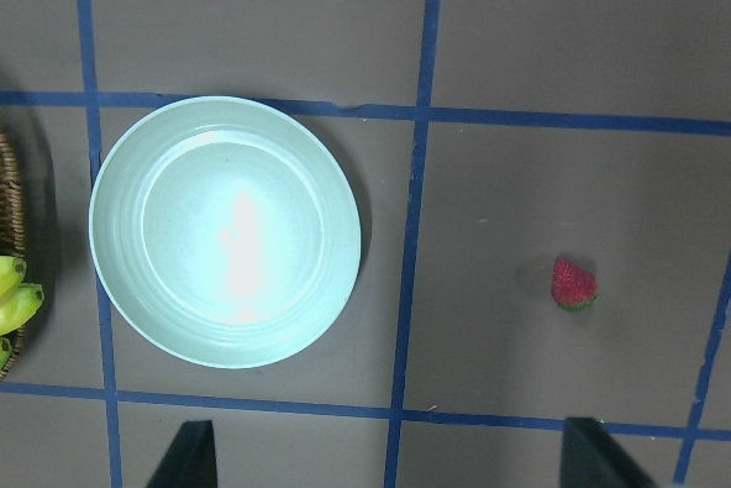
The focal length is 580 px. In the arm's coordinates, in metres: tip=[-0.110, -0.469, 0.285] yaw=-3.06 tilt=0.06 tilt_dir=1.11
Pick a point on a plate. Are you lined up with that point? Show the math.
Plate: at (225, 225)
Spot straight below the gripper: (381, 244)
Offset right in the image ≈ -0.116 m
Offset up in the image ≈ 0.018 m
Image right, in the arm's axes = (cos(yaw), sin(yaw)) = (cos(-3.06), sin(-3.06)) = (-0.997, -0.082)
Image up, in the arm's axes = (-sin(yaw), cos(yaw)) = (0.082, -0.997)
Move = offset right × image right + offset up × image up = -0.116 × (-0.997, -0.082) + 0.018 × (0.082, -0.997) = (0.117, -0.008) m
New position = tip + move = (-0.110, -0.469) + (0.117, -0.008) = (0.007, -0.477) m
Length of the move = √(0.117² + (-0.008)²) = 0.117 m
Lined up (within 0.02 m)? 0.117 ≥ 0.02, so no
